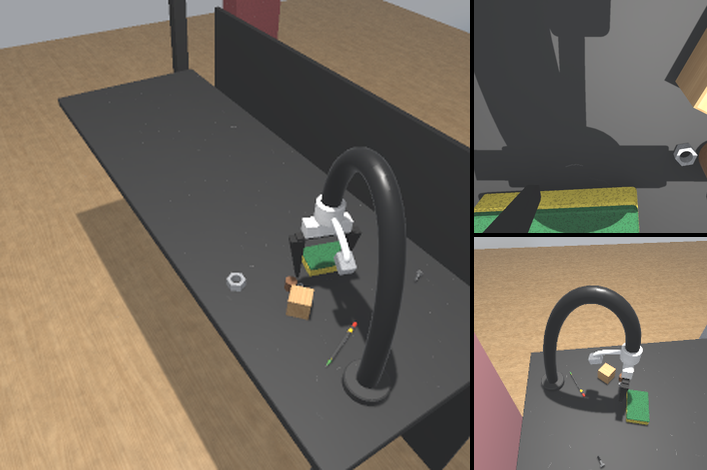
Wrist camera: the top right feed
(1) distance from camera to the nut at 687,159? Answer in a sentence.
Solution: The image puts the nut at 687,159 at a depth of 17.2 cm.
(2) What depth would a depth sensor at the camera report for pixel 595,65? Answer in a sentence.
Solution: Seen from the camera, pixel 595,65 lies at a depth of 16.0 cm.
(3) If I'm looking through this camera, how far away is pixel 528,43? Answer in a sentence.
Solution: The distance between the camera and pixel 528,43 comes out to 16.1 cm.
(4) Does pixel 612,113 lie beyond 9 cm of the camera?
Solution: Yes
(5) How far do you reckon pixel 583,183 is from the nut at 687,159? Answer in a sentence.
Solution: Pixel 583,183 and the nut at 687,159 sit about 7.6 cm from each other.
